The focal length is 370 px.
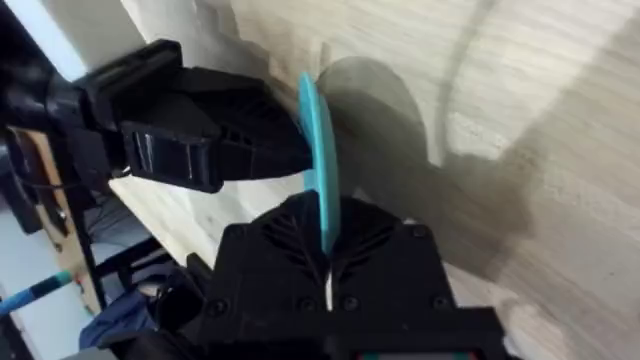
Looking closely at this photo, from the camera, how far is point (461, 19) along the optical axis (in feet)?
0.52

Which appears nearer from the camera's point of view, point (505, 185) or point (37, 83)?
point (505, 185)

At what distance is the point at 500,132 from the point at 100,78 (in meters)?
0.20

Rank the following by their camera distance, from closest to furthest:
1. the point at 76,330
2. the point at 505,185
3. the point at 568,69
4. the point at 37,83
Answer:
the point at 568,69 → the point at 505,185 → the point at 37,83 → the point at 76,330

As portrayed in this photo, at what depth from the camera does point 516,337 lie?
200 mm

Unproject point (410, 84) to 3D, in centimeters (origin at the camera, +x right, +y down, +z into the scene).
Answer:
(4.3, -4.5, 18.4)

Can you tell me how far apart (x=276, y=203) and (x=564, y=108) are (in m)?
0.22

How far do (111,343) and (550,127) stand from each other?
42.4 centimetres

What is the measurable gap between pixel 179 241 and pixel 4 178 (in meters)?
1.66

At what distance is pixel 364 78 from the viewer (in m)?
0.20

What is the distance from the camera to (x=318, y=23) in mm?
207

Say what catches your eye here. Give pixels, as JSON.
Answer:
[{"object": "plate", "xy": [319, 159]}]

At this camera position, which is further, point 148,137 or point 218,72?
point 218,72

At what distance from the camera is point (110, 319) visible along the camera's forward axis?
158.7 centimetres

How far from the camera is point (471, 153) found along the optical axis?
0.581 ft

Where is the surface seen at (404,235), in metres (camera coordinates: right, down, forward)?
(0.032, 0.025, 0.148)

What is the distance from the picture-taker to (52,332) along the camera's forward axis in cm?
180.5

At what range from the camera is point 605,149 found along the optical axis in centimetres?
14.1
